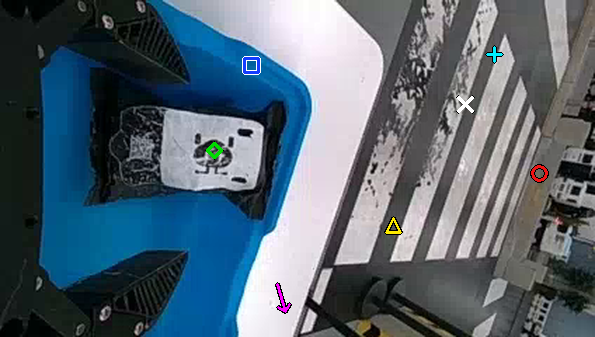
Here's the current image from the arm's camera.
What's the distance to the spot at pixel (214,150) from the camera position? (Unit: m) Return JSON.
{"estimate_m": 0.20}
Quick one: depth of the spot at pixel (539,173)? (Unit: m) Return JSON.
{"estimate_m": 5.50}
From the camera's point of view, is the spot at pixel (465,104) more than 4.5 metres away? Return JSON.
{"estimate": false}
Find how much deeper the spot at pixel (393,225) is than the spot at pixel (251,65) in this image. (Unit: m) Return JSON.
{"estimate_m": 2.04}
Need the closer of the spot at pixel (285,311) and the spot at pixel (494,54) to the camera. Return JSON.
{"estimate": "spot at pixel (285,311)"}
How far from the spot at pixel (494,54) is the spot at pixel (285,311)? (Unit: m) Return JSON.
{"estimate_m": 3.20}
